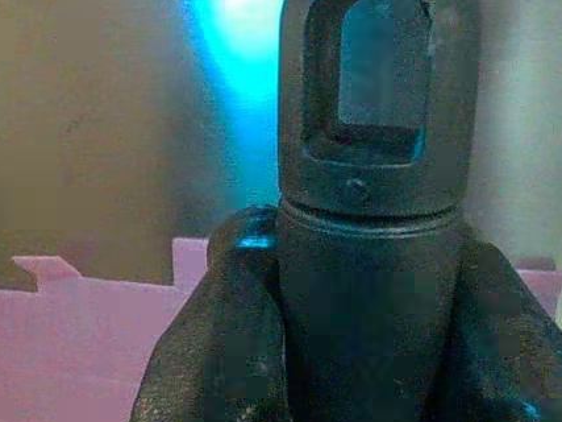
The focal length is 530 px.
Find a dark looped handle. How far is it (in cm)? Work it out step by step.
Location: (340, 168)
Edge pixels: (279, 72), (475, 79)
Apparent span = √((475 - 279)² + (79 - 72)²) = 196 px
Physical span ≈ 2.3 cm
Depth = focal length × physical span / apparent span = 530 × 2.3 / 196 = 6.2 cm
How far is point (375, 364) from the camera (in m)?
0.07
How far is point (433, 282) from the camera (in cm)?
6.4
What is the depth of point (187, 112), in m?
0.33
